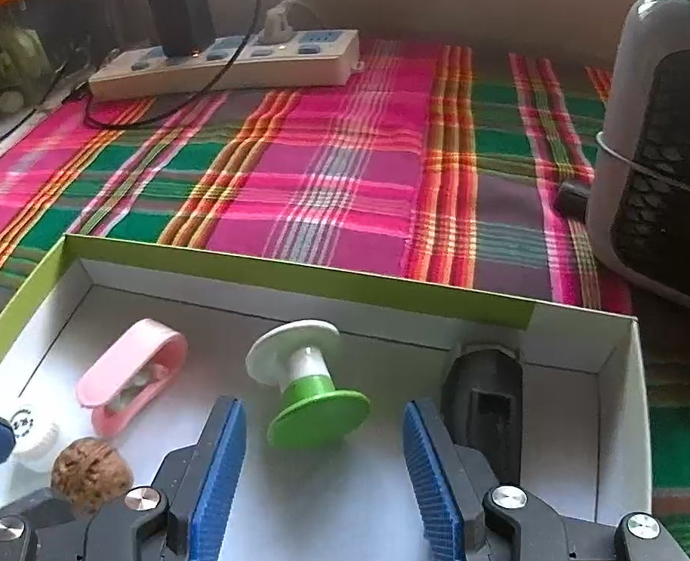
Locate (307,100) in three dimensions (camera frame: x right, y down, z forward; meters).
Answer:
(-0.027, -0.136, 0.330)

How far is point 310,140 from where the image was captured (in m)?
0.288

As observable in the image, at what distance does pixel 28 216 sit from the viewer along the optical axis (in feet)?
0.871

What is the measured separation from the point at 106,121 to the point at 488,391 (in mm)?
377

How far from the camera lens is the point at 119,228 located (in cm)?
24.2

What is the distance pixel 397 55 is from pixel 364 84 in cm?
7.5

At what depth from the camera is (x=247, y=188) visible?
0.842ft

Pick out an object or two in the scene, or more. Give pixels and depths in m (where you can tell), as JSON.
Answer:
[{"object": "plaid tablecloth", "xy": [324, 180], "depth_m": 0.256}, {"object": "black charger", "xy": [180, 17], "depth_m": 0.341}, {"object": "power strip", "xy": [226, 63]}, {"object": "pink clip-like case", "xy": [131, 376], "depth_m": 0.149}]

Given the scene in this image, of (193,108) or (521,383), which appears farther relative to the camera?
(193,108)

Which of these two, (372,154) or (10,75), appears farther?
(10,75)

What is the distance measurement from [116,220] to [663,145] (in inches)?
10.83

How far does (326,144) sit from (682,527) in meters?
0.275

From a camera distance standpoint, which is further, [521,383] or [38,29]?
[38,29]

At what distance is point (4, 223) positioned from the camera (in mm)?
264

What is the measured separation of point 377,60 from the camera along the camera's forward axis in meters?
0.381

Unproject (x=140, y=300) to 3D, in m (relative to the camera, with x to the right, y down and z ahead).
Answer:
(-0.095, 0.009, 0.202)

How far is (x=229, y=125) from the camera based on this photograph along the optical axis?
0.313m

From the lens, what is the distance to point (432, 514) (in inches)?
3.38
